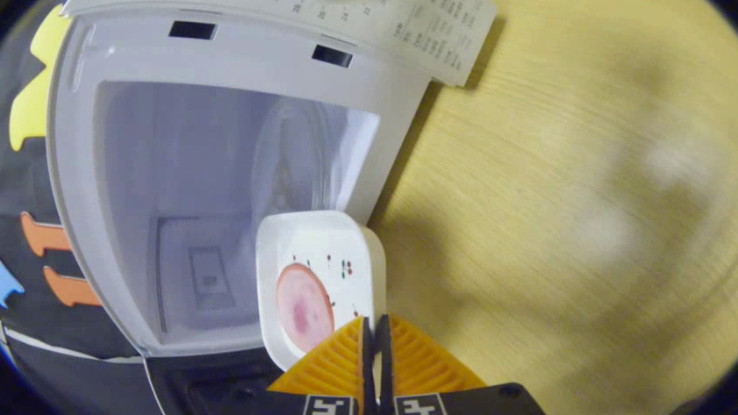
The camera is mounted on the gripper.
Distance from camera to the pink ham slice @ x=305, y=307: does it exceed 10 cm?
Yes

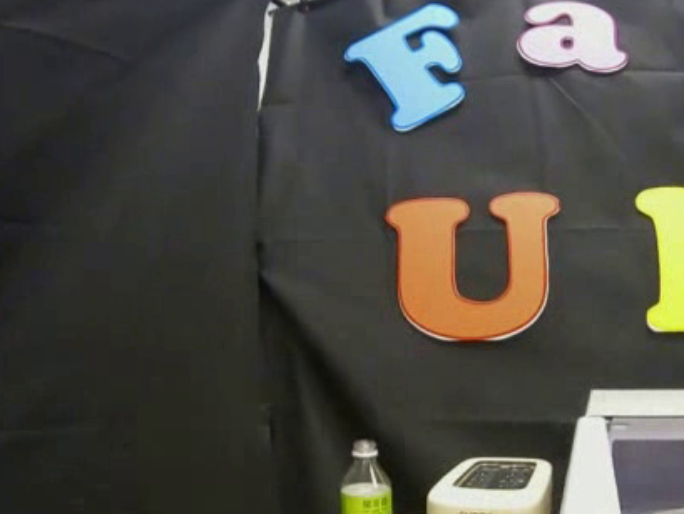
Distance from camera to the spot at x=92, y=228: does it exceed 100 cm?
No

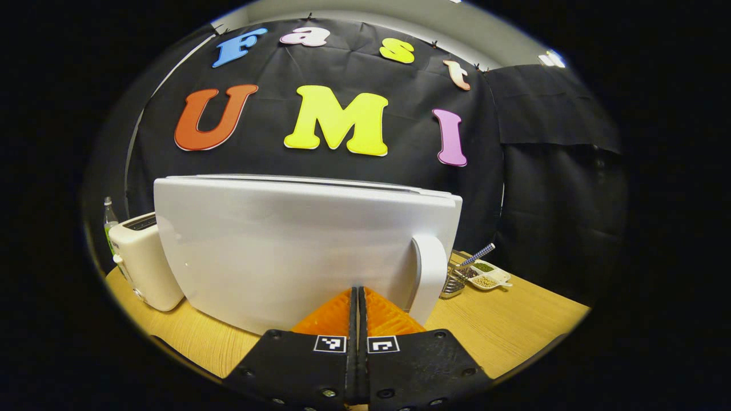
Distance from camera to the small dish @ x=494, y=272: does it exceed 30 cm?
Yes

